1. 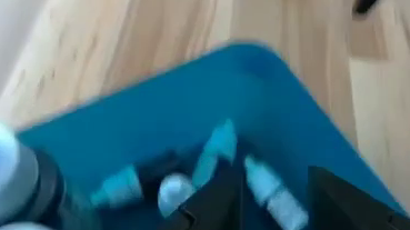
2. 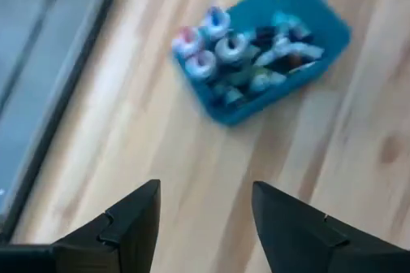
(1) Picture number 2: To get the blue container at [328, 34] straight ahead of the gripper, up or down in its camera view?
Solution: up
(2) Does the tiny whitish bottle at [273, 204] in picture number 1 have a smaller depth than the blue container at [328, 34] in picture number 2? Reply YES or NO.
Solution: YES
